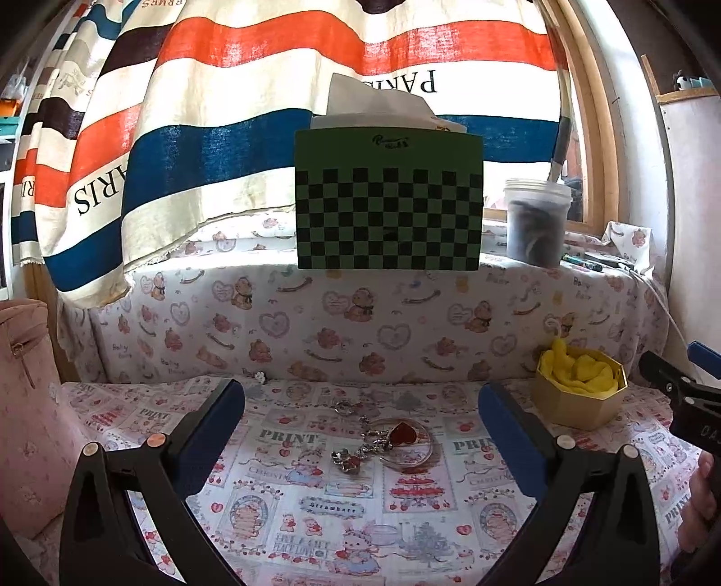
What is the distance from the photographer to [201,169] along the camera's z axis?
217mm

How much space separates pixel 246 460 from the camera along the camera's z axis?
0.187m

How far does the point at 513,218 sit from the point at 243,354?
1.209 ft

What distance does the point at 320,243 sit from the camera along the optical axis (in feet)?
0.803

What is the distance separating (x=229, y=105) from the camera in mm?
207

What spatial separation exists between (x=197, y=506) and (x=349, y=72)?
19.01 inches

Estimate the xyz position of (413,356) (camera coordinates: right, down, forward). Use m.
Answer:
(0.061, 0.062, 0.302)

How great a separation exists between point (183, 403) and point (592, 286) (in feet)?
1.687

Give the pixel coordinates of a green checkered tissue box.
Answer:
[390,201]

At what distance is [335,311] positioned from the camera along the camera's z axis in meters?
0.286

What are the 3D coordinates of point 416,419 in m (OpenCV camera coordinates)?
(0.056, 0.116, 0.249)

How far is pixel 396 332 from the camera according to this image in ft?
0.960

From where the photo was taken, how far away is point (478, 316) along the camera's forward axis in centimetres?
28.1

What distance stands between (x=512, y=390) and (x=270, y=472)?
272 mm

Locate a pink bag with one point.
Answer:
[27,406]

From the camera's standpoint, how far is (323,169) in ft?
0.723

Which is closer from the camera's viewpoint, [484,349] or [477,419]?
[477,419]

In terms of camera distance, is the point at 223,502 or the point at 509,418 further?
the point at 223,502

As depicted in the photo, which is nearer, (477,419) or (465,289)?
(477,419)
